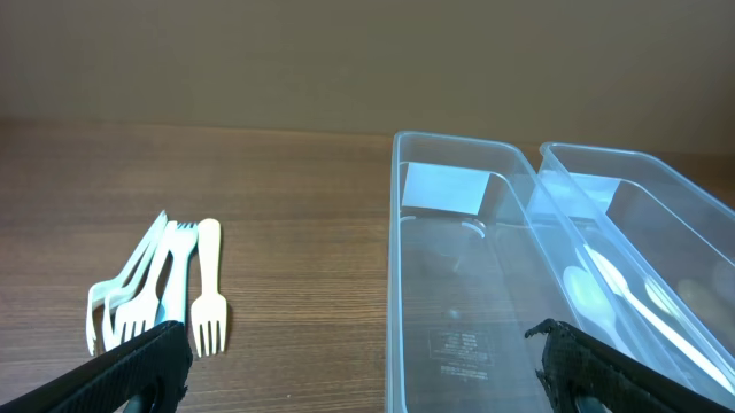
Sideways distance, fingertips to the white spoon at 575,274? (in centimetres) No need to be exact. right by 17
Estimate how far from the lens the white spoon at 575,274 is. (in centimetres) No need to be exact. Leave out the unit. 31
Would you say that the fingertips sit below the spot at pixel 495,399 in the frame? no
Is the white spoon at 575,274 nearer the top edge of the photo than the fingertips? yes
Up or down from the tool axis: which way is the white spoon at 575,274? down
